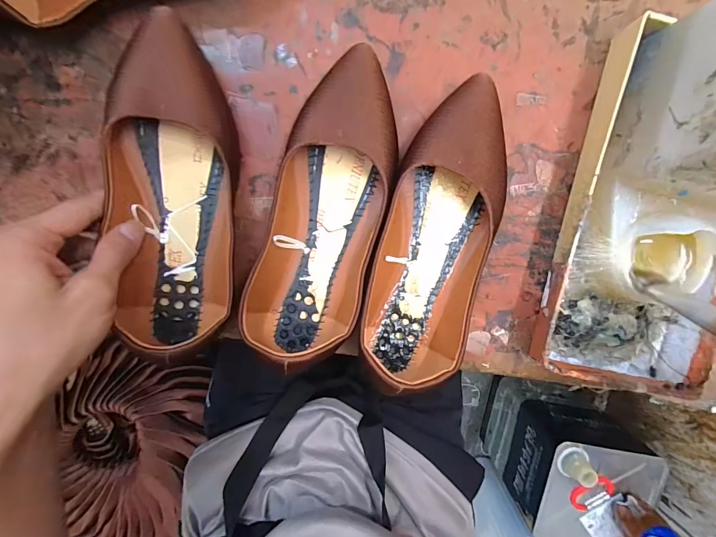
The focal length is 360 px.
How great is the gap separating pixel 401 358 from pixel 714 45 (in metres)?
0.291

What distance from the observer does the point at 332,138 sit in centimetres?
26.3

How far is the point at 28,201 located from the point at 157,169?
118 millimetres

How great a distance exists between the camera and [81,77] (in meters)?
0.290

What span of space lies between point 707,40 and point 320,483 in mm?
461

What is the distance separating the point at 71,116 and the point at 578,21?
42.3cm

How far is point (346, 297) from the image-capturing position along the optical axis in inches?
11.60

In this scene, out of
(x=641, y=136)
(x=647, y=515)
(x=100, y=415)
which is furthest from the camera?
(x=100, y=415)

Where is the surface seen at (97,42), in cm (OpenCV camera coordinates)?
(-20.4, -17.7, 28.1)

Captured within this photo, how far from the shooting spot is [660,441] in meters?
0.783

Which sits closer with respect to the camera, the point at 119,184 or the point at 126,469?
the point at 119,184

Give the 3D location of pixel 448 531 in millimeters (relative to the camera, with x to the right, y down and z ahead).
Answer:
(93, 267, 364)

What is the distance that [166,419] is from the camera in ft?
2.624

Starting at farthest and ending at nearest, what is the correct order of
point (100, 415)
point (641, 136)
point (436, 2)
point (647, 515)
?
point (100, 415) > point (647, 515) > point (436, 2) > point (641, 136)

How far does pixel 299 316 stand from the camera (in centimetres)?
30.3

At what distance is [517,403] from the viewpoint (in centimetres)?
89.6

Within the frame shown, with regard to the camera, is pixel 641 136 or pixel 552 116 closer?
pixel 641 136

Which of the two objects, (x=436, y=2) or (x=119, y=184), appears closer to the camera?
(x=119, y=184)

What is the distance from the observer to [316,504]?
0.354 m

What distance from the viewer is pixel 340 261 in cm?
29.9

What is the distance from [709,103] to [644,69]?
7.8 centimetres

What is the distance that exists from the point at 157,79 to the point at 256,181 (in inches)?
3.73

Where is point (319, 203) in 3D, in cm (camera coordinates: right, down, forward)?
(-3.1, -5.4, 29.5)
